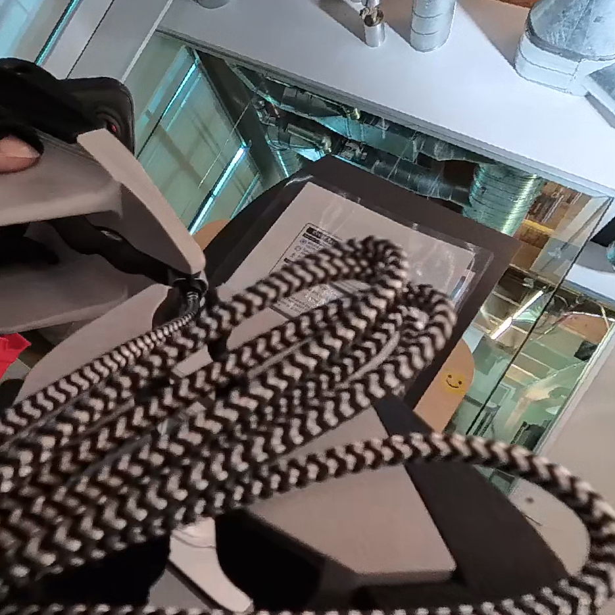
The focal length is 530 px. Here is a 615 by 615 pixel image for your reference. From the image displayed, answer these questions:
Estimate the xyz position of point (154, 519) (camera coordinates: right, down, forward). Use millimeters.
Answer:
(-20, 27, 63)

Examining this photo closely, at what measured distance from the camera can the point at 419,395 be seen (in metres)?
0.54

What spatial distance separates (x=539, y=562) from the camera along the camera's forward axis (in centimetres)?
7.2

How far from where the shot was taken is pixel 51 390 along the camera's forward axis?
76 millimetres

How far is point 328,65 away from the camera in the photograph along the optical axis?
321.9 centimetres

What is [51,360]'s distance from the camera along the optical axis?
92 mm

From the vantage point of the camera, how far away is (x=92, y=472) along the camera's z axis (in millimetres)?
64

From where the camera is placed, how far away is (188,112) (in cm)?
488.4

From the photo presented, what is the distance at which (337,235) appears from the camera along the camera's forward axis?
24.47 inches

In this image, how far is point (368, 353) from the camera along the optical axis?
81 millimetres
